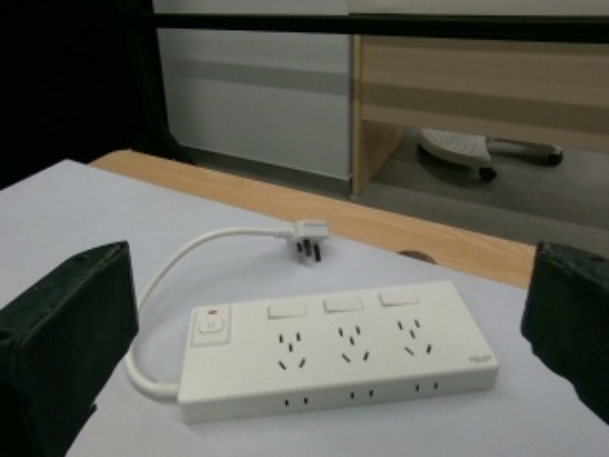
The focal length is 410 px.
### Range to the power strip at (333, 347) in centimeters? Leave out the unit.
29.1

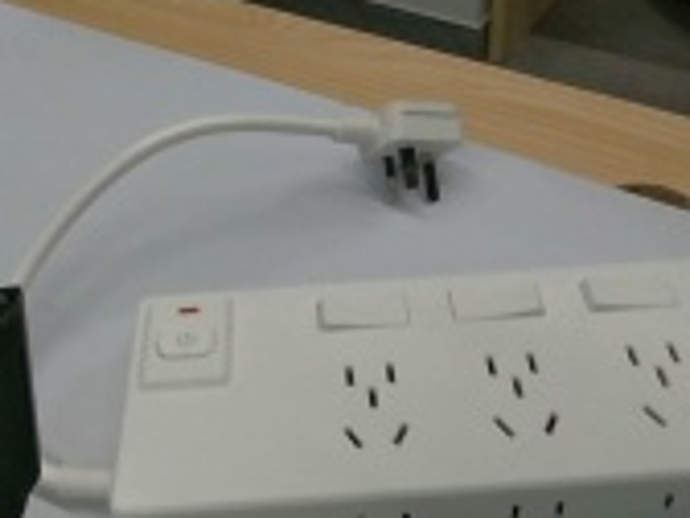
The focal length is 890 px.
### Range to the white plug at (412, 150) in centimeters? Leave out the unit.
36.6

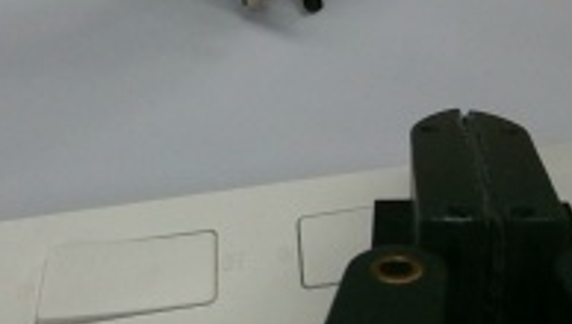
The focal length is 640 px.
### Range to the surface at (228, 57) in centimeters? Leave out the unit.
17.6

